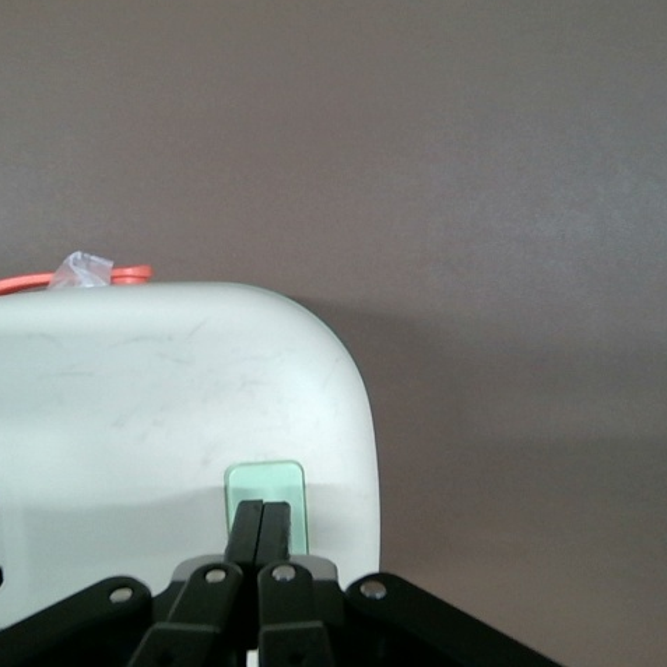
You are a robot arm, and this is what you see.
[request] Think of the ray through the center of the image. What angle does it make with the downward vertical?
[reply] approximately 5°
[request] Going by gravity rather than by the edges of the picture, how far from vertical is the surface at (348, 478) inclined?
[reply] approximately 67°
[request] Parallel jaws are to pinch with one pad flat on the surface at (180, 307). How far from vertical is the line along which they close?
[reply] approximately 34°
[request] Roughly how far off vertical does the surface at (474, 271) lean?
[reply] approximately 90°
